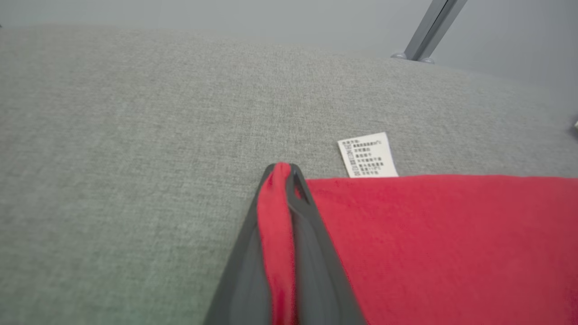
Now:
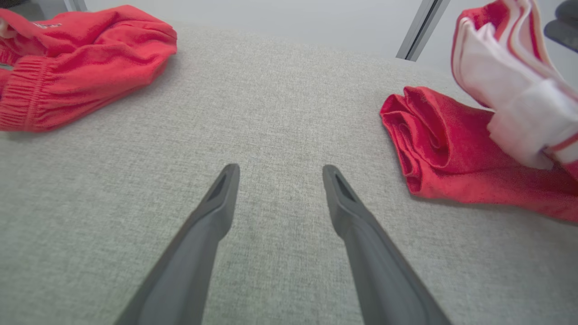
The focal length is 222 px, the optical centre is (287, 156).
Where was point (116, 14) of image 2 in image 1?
out of view
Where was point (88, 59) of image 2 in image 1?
out of view
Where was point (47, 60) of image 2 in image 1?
out of view
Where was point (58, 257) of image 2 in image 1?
out of view
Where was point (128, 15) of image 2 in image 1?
out of view
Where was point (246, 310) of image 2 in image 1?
out of view
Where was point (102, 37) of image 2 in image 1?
out of view
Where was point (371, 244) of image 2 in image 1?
on the gripper
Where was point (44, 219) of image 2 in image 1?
out of view
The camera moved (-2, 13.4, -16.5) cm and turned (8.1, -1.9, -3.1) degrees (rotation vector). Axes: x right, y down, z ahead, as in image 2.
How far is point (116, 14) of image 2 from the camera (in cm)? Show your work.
Same point in image 1: out of view, so can't triangulate
Estimated depth ~ 18.0 cm
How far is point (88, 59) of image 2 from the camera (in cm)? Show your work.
Same point in image 1: out of view, so can't triangulate
Estimated depth ~ 15.5 cm
